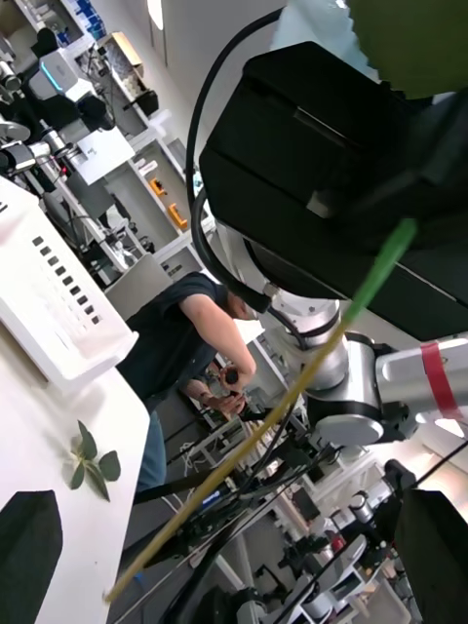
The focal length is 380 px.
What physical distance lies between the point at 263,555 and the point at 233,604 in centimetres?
193.1

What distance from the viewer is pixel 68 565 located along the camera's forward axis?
0.38 m

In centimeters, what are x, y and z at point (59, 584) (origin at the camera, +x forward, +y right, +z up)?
(35.9, -16.3, -25.9)

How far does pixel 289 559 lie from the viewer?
1.90m

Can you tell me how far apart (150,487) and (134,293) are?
789 mm

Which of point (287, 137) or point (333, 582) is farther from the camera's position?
point (333, 582)

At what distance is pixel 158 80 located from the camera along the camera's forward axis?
18.054 feet

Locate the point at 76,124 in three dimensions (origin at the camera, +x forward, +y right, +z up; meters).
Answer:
(1.907, -0.781, 0.947)

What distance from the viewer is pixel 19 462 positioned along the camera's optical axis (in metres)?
0.42

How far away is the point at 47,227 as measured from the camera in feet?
2.58

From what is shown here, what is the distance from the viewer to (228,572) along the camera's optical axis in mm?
2362

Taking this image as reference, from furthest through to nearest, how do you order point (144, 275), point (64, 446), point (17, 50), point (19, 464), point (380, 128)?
point (17, 50), point (144, 275), point (64, 446), point (19, 464), point (380, 128)

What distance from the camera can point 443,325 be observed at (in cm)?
13.4

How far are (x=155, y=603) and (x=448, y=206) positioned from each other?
2.24 metres

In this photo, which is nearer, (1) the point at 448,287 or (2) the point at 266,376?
(1) the point at 448,287

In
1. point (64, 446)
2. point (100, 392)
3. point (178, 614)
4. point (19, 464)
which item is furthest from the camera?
point (178, 614)

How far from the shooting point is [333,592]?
187.4 centimetres

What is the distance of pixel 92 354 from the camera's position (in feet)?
2.55

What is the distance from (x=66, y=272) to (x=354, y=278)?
2.529ft

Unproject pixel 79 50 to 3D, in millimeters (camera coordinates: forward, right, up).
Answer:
(5120, -2064, 3556)

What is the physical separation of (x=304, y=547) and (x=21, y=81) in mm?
2691

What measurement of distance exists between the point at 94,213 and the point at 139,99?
10.179 ft
